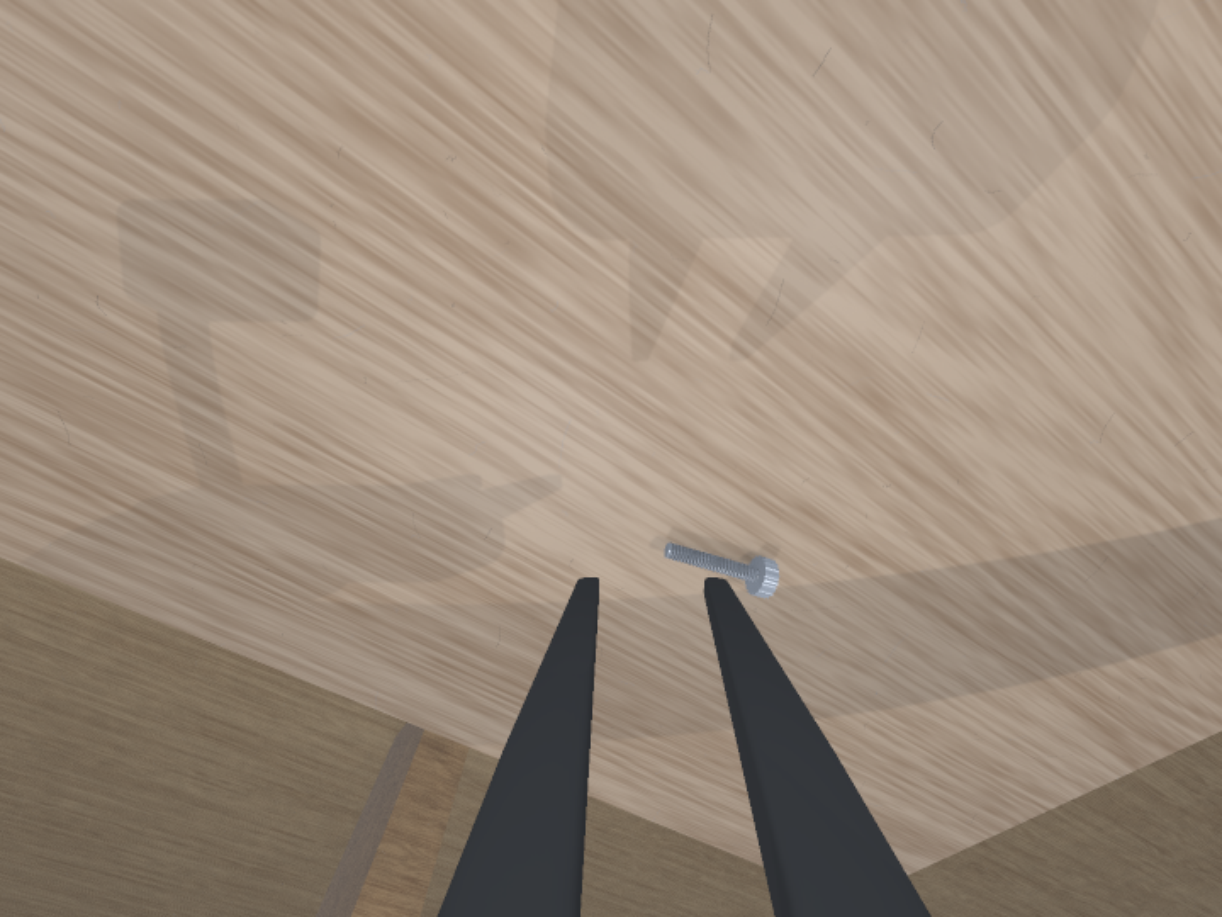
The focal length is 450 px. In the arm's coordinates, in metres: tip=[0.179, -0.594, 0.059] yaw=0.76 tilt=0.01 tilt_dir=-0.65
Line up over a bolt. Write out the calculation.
Bolt: at (754, 574)
Spot straight below the gripper: (639, 445)
Gap right in the picture ≈ 0.069 m
Gap up in the picture ≈ -0.080 m
Picture right, in the arm's axes = (cos(yaw), sin(yaw)) = (cos(0.76), sin(0.76)) = (0.725, 0.689)
Picture up, in the arm's axes = (-sin(yaw), cos(yaw)) = (-0.689, 0.725)
Move = gap right · picture right + gap up · picture up = 0.069 · (0.725, 0.689) + (-0.080) · (-0.689, 0.725) = (0.105, -0.010) m
Goal = tip + move = (0.179, -0.594) + (0.105, -0.010) = (0.284, -0.604) m
Distance to move = √(0.105² + (-0.010)²) = 0.105 m
Already lined up (within 0.02 m)? 0.105 ≥ 0.02, so no
